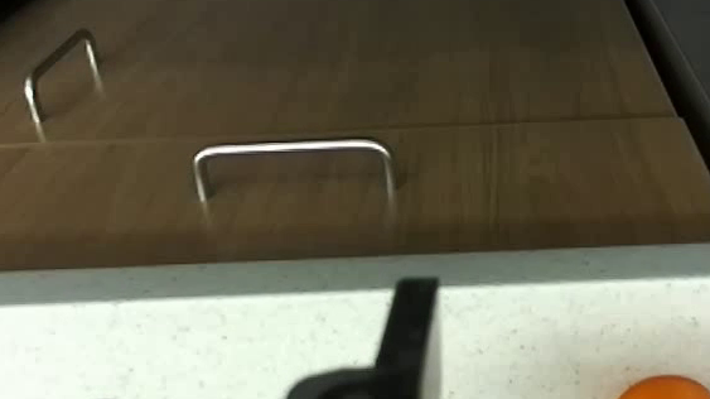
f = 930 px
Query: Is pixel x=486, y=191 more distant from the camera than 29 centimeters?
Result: yes
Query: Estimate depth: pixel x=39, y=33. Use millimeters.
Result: roughly 821 millimeters
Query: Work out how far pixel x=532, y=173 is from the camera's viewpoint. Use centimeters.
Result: roughly 50.3 centimeters
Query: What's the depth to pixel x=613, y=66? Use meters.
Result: roughly 0.627 meters
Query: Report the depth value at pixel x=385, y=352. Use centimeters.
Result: roughly 13.1 centimeters
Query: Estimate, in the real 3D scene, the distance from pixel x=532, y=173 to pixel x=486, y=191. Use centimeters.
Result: roughly 3.1 centimeters
